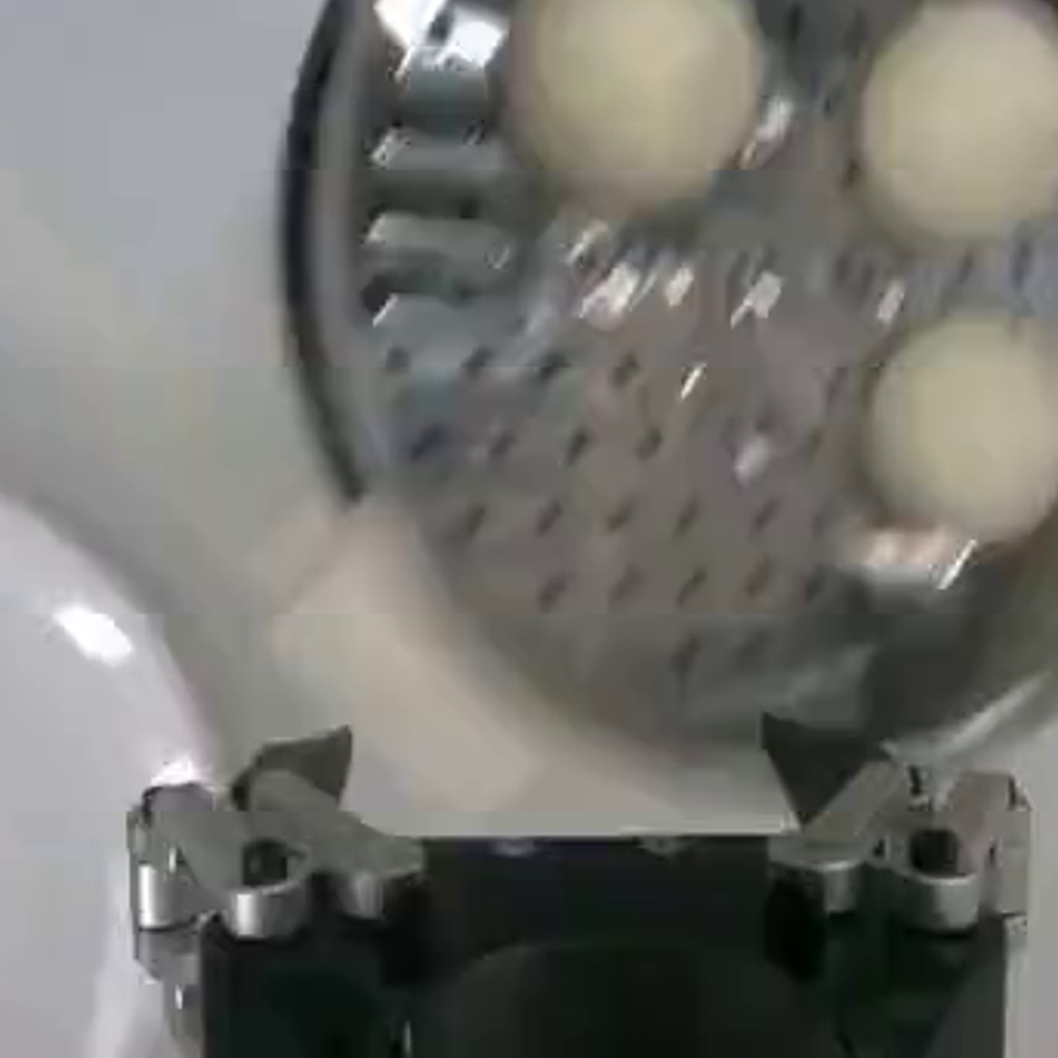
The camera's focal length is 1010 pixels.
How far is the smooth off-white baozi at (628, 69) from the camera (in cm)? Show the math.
Actual span ≈ 7.1 cm
Opposite edges: (507, 69), (763, 69)
Apparent span = 763 - 507 = 256 px
Distance from the camera = focal length * actual span / apparent span = 1010 * 7.1 / 256 = 28.0 cm
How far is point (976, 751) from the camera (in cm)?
28.1
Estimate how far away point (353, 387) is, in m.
0.283
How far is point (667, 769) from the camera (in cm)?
26.4
